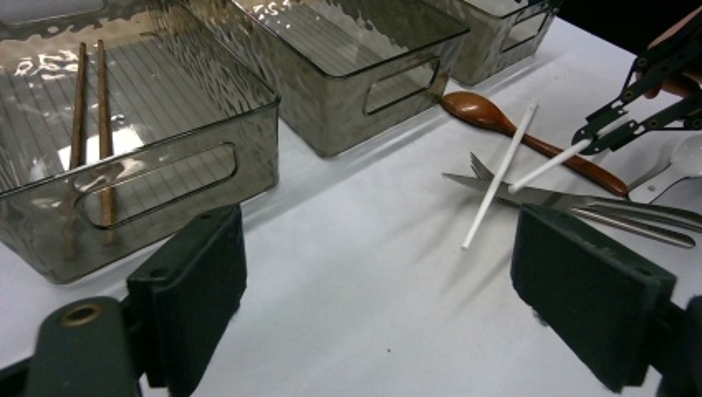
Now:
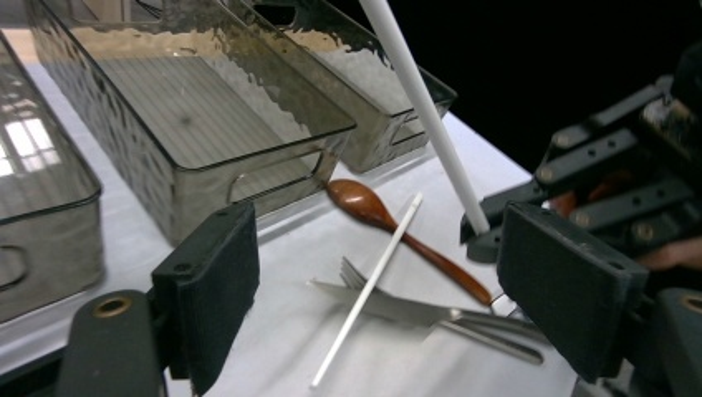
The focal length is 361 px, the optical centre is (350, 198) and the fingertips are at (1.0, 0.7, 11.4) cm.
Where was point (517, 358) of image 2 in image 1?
[663, 242]
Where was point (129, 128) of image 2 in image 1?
[277, 56]
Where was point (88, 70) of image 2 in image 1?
[238, 20]
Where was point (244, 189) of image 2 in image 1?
[373, 101]
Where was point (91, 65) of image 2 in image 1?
[241, 14]
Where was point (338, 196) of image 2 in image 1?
[454, 106]
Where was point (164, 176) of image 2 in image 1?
[313, 90]
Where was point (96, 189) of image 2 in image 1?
[275, 96]
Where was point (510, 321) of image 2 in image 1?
[653, 208]
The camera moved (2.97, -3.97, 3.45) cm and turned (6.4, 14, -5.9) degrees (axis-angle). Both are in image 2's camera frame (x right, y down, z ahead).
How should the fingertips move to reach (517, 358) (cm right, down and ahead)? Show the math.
Same point in image 1: (663, 242)
Lens distortion: small
Without the rotation = (663, 242) rotated by (-6.4, -14, 5.9) degrees = (531, 298)
Disparity in y = 298 - 358 = -60 px
Pixels from centre = 298 - 198 = 100 px
Depth = (focal length * move down - pixels from centre * move ahead) / disparity = (361 * (-3.97) - 100 * 3.45) / (-60) = (-1433.17 - 345) / (-60) = -1778.17 / (-60) = 29.6 cm
Right of the camera: about 13.9 cm
Down from the camera: about 13.3 cm
Offset = (right, down, depth) - fingertips = (13.9, 13.3, 29.6) - (1.0, 0.7, 11.4) = (12.9, 12.6, 18.2) cm
Is that point where the fingertips would close? no
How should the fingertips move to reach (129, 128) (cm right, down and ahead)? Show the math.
Same point in image 1: (277, 56)
Lens distortion: small
Without the rotation = (277, 56) rotated by (-6.4, -14, 5.9) degrees = (198, 80)
Disparity in x = 198 - 129 = 69 px
Pixels from centre = 198 - 350 = -152 px
Depth = (focal length * move right - pixels from centre * move ahead) / disparity = (361 * 2.97 - (-152) * 3.45) / 69 = (1072.17 - (-524.4)) / 69 = 1596.57 / 69 = 23.1 cm
Right of the camera: about -14.3 cm
Down from the camera: about -4.6 cm
Offset = (right, down, depth) - fingertips = (-14.3, -4.6, 23.1) - (1.0, 0.7, 11.4) = (-15.3, -5.3, 11.7) cm
Is that point where the fingertips would close? no
